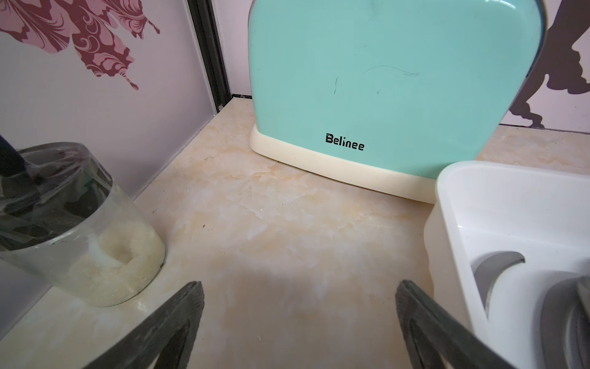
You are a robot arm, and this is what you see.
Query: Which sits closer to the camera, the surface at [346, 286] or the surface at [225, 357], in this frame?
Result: Closer: the surface at [225, 357]
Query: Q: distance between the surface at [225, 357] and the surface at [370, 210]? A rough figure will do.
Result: About 7in, straight-line.
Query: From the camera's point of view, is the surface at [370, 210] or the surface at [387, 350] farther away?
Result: I think the surface at [370, 210].
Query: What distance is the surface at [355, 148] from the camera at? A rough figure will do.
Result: Somewhere near 9in.
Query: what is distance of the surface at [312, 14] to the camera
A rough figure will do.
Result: Maybe 7in.
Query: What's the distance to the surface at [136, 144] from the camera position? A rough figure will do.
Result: It's 12in away.
